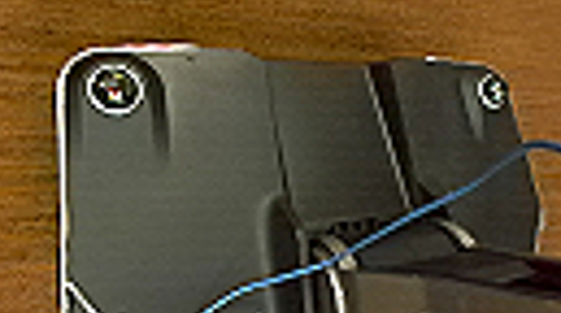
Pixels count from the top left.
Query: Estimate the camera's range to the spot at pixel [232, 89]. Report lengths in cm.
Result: 48.5
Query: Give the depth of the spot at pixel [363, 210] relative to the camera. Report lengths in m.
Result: 0.520
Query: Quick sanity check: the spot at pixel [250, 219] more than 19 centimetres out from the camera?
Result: yes
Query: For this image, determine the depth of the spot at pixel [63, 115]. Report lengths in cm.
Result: 42.7
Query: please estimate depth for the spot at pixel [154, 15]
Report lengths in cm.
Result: 75.6
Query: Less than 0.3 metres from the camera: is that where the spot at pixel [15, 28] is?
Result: no
